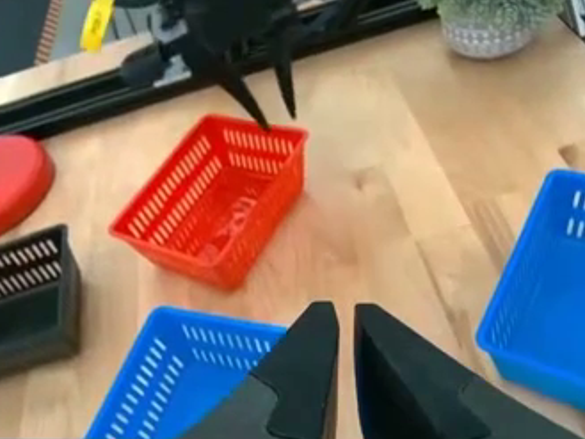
Say how far the spot at pixel (329, 386) is from the spot at pixel (527, 207). (Unit: cm)
Answer: roughly 42.1 cm
What distance is the spot at pixel (16, 116) from the camera at? (Unit: cm)
Answer: 70.5 cm or so.
Tell which is farther away: the spot at pixel (105, 178) or the spot at pixel (527, 207).
Answer: The spot at pixel (105, 178) is further away.
What's the distance from my viewpoint to the spot at pixel (520, 207)? (Unit: cm)
Answer: About 45.5 cm from the camera.
Guess how far the spot at pixel (329, 386) is from the lens. (Unit: cm)
Answer: The camera is 7.4 cm from the spot at pixel (329, 386).
Find the distance between the spot at pixel (457, 201) and the camera. (Unit: cm)
Answer: That's 47.4 cm.
So how far away from us is the spot at pixel (507, 148) in this picture? (Unit: cm)
Answer: That's 50.0 cm.
Estimate the real-world distance between the spot at pixel (16, 116) and the spot at pixel (520, 207). (Unit: cm)
Answer: 58.6 cm
